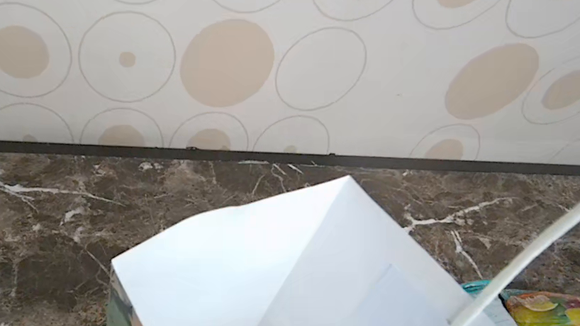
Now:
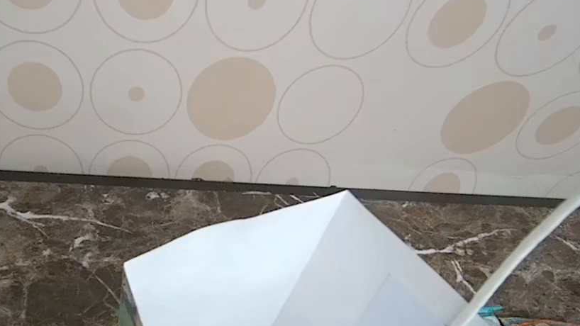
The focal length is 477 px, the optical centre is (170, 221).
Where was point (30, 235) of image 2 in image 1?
[19, 209]
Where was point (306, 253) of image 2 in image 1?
[303, 244]
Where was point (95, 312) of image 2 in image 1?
[87, 289]
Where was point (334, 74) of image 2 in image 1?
[335, 36]
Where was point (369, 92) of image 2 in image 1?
[371, 56]
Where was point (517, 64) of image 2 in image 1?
[529, 25]
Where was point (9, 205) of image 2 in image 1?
out of view
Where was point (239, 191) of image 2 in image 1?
[235, 161]
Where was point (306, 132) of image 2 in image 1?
[305, 99]
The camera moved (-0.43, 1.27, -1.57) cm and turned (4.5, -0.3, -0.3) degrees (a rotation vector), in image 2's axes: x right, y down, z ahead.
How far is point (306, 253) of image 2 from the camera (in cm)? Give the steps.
Match in image 1: (303, 244)
Lens distortion: small
Without the rotation = (303, 244) rotated by (-4.5, 0.3, 0.3) degrees = (306, 283)
Parallax in y = 283 − 253 = 30 px
Pixels from centre = 283 − 221 = 62 px
Depth = (focal length × move down − pixels from centre × move ahead) ÷ parallax = (477 × 1.27 − 62 × (-1.57)) ÷ 30 = (605.79 − (-97.34)) ÷ 30 = 703.13 ÷ 30 = 23.4 cm
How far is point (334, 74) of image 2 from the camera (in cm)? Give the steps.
Match in image 1: (335, 36)
Lens distortion: small, but non-square pixels can throw off triangulation
Depth by eye ≈ 54.7 cm
